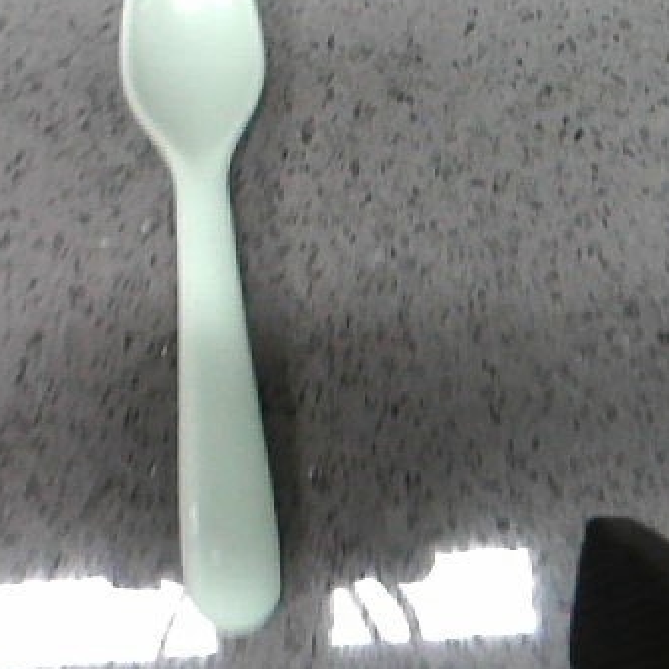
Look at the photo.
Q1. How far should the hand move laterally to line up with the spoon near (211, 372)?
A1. left by 0.9 cm

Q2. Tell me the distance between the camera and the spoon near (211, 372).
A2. 21.8 cm

